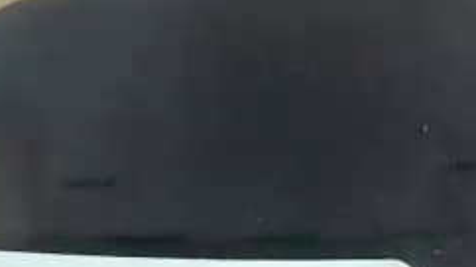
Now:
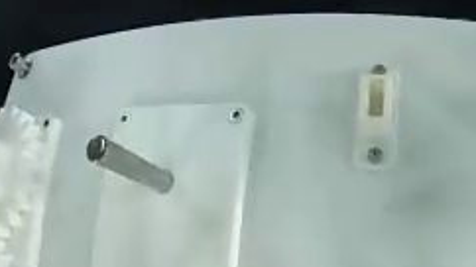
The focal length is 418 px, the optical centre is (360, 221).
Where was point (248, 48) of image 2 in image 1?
out of view
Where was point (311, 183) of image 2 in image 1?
out of view
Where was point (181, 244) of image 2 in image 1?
out of view
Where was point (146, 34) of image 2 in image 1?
[38, 259]
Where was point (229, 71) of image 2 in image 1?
out of view
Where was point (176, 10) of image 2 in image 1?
[59, 231]
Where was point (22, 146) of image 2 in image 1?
out of view
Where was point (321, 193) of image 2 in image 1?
out of view
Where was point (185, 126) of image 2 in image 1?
out of view
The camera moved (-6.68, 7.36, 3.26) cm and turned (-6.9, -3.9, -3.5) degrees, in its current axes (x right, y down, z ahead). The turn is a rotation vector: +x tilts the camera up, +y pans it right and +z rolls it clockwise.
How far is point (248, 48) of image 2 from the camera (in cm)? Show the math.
In image 1: out of view, so can't triangulate
Depth by eye ≈ 15.2 cm
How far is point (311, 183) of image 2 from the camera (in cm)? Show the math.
In image 1: out of view, so can't triangulate
Depth by eye ≈ 14.3 cm
